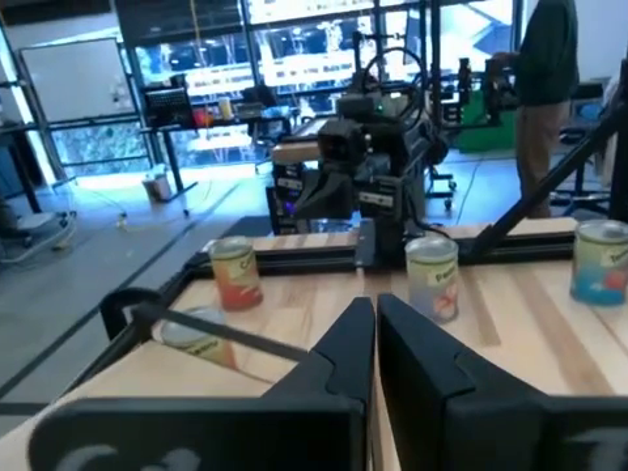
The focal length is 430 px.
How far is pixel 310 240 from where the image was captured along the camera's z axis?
34.26 inches

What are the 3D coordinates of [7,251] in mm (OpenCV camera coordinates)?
(-2515, 135, 3557)

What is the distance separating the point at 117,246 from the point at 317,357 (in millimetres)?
3864

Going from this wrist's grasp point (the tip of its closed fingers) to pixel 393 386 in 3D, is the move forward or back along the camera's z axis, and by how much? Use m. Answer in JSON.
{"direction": "back", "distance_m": 0.024}

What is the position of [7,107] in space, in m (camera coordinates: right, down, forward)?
(-2.879, -1.198, 4.084)

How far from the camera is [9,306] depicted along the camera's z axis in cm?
278.5

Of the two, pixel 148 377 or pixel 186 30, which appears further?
pixel 186 30

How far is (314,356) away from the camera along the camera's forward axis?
0.234 ft

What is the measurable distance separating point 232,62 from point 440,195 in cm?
265.1

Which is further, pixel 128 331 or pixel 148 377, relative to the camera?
pixel 128 331

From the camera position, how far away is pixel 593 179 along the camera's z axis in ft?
11.02

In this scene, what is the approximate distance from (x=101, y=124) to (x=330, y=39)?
2676 mm

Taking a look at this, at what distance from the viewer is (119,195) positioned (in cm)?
494.5

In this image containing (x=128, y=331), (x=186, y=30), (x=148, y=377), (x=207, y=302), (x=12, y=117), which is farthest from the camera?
(x=186, y=30)

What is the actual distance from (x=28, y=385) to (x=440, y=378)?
7.973 feet

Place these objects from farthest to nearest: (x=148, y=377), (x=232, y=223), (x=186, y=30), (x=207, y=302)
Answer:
(x=186, y=30) → (x=232, y=223) → (x=207, y=302) → (x=148, y=377)

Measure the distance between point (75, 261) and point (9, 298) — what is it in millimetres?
561

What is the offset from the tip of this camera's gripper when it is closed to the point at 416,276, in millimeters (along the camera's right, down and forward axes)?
(119, 33, 436)

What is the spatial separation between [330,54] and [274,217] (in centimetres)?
240.1

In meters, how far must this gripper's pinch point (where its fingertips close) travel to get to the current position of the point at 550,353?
0.46

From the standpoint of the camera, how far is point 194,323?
0.29 m

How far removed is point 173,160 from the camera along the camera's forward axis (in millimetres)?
4636

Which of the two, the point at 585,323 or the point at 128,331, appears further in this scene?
the point at 128,331

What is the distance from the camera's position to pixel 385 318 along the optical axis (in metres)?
0.09

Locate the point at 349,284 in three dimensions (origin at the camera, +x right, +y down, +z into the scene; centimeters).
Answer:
(5.9, 8.0, 69.0)

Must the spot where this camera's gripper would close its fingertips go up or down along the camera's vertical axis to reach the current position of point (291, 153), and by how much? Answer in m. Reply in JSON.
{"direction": "up", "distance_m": 0.420}

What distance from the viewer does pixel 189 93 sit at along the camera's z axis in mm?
4503
